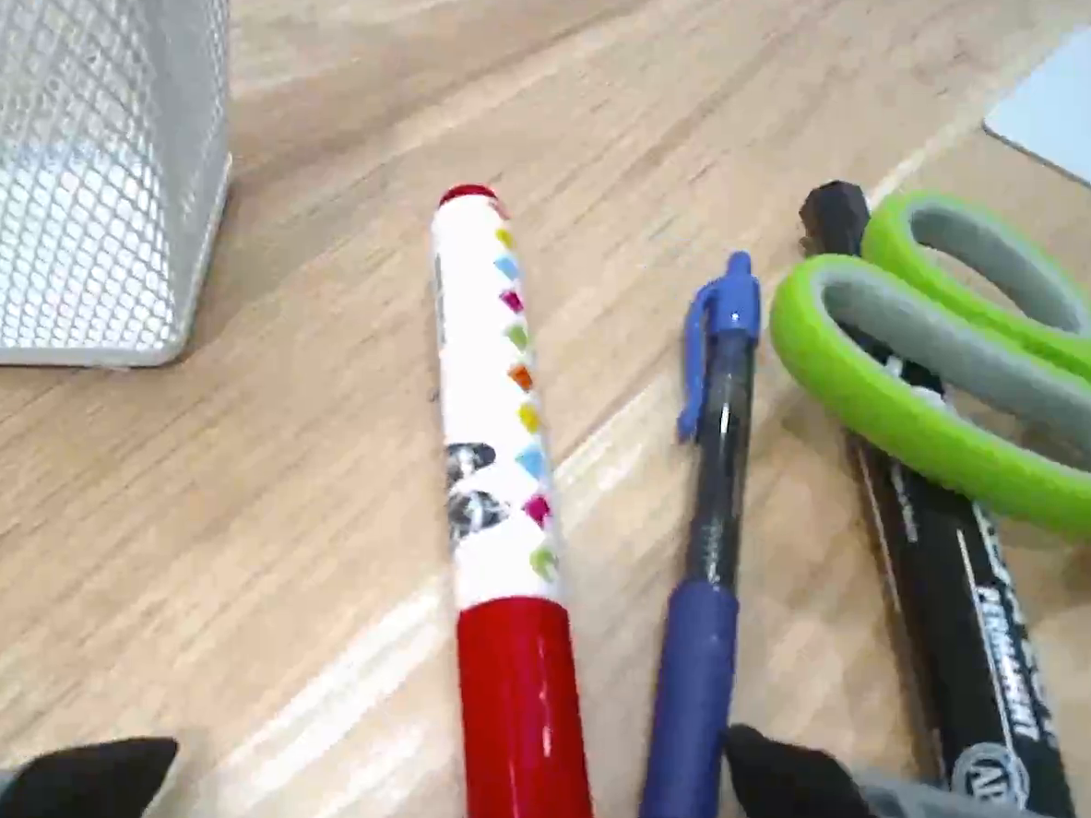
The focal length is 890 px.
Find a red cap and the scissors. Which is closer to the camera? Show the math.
Red cap: pixel (527, 740), depth ~ 11.8 cm
Scissors: pixel (1063, 403), depth ~ 14.5 cm
Compare the depths: 11.8 < 14.5
Closer to the camera: red cap
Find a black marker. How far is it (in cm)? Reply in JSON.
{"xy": [965, 608], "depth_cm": 13.1}
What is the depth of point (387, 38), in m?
0.255
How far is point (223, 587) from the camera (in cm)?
14.8
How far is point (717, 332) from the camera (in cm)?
17.1
